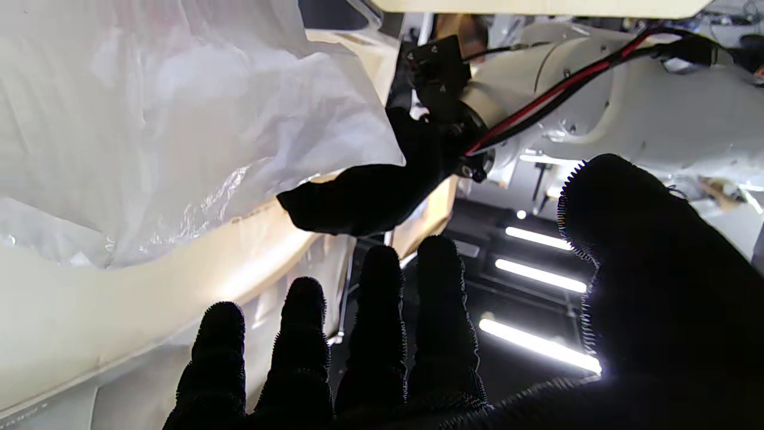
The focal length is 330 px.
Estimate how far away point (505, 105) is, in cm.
24.0
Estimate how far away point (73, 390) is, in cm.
40.2
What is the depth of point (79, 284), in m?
0.368
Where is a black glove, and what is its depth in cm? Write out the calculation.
Location: (356, 205)
Opposite edges: (311, 230), (437, 132)
Apparent size = √((437 - 311)² + (230 - 132)²) = 160 px
Actual size ≈ 10.9 cm
Distance from the camera = focal length × actual size / apparent size = 330 × 10.9 / 160 = 22.5 cm
